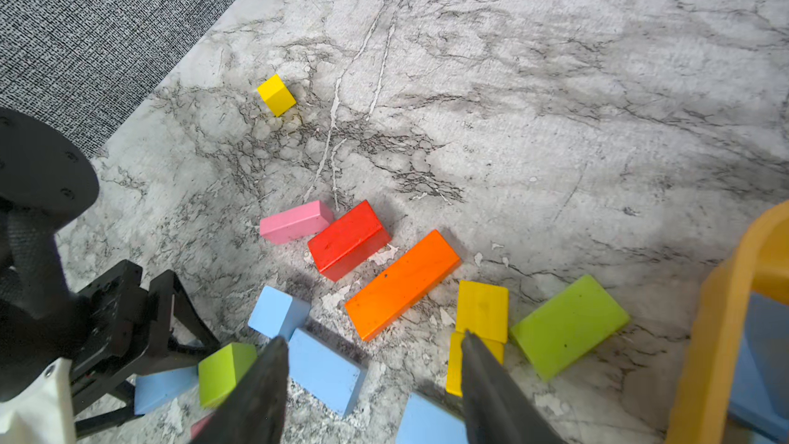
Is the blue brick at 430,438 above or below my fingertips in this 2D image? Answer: below
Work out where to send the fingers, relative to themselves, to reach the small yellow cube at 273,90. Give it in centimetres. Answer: left by 12.7 cm / up by 0.7 cm / forward by 32.2 cm
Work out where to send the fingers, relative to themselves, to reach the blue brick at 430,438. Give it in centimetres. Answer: right by 3.3 cm / down by 12.4 cm / forward by 3.9 cm
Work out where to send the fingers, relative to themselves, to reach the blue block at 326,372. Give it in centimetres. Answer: left by 3.6 cm / down by 12.6 cm / forward by 7.7 cm
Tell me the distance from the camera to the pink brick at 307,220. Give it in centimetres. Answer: ~27.6 cm
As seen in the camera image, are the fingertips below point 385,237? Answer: yes
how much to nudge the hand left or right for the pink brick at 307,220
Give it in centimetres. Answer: left by 6.1 cm
